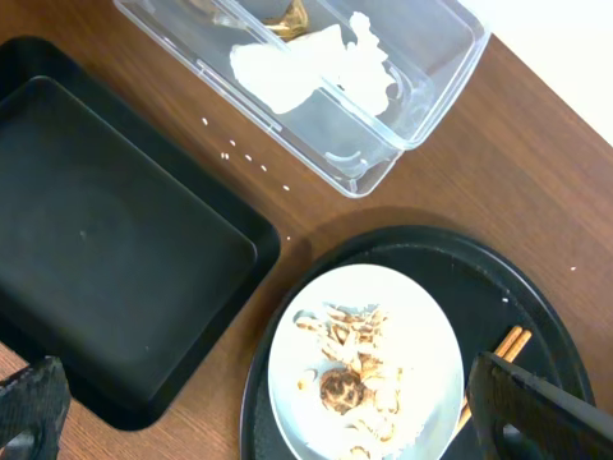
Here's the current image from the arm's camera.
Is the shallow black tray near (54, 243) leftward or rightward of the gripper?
left
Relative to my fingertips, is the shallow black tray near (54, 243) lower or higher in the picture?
higher
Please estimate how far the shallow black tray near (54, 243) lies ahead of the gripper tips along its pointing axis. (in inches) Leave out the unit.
8.5
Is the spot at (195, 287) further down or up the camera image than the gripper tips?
up
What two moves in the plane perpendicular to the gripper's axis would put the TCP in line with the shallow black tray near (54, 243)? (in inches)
6.7 left / 3.2 down
